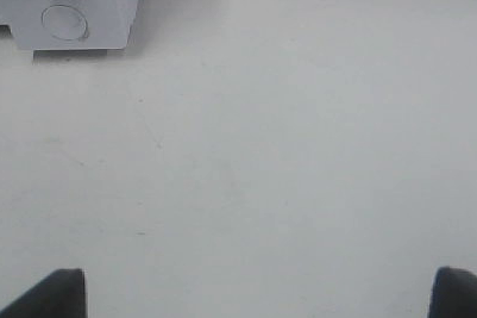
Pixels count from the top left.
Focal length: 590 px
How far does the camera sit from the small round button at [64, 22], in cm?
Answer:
The camera is separated from the small round button at [64, 22] by 48.8 cm.
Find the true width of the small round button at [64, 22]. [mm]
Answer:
The small round button at [64, 22] measures 34 mm across.
